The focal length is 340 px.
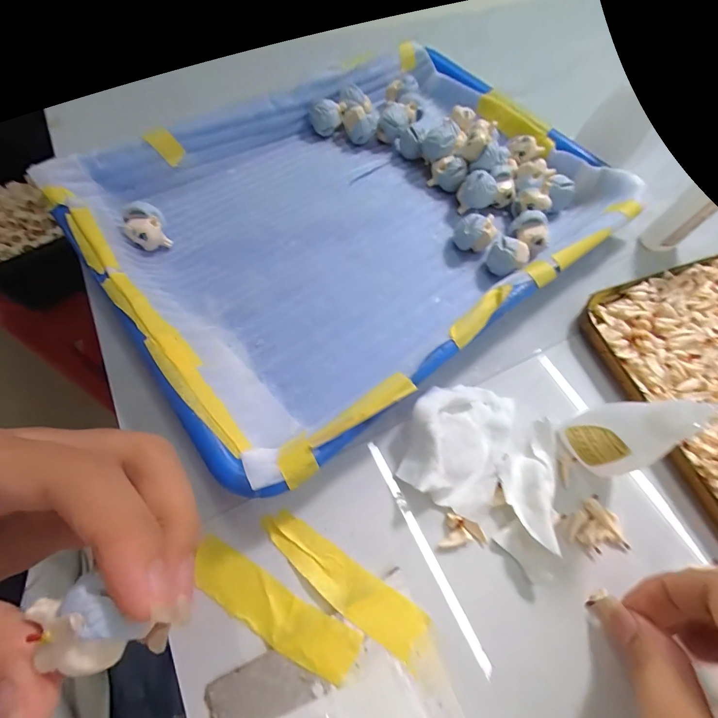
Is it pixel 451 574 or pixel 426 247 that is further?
pixel 426 247

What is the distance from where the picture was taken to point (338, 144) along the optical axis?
0.286m

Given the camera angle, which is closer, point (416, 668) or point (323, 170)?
point (416, 668)

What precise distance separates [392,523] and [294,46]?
401 millimetres

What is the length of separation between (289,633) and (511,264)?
0.232 m

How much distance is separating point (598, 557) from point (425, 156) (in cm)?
28.4

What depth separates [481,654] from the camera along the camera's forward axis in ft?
0.492

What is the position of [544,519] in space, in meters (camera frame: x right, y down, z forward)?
(0.085, 0.074, 0.159)

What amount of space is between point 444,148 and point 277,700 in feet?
1.068

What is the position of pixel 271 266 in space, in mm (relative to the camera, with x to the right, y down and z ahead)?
(-57, -61, 226)

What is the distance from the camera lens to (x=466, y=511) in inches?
6.58

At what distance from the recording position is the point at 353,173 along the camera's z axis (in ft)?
0.878

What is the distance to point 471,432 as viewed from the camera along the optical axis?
0.188 metres

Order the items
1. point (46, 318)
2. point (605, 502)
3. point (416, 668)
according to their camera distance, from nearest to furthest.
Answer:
point (416, 668) < point (605, 502) < point (46, 318)

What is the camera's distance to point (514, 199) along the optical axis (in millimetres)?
255

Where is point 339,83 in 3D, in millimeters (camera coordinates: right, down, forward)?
(-16, -232, 289)

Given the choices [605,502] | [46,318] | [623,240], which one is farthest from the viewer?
[46,318]

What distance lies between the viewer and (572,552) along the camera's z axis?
16.9 cm

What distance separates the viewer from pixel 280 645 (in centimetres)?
14.4

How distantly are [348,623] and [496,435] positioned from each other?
0.114 meters

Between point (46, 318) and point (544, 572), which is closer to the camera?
point (544, 572)

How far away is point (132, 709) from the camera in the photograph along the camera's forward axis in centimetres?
23.7

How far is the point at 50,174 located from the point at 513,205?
1.032 feet
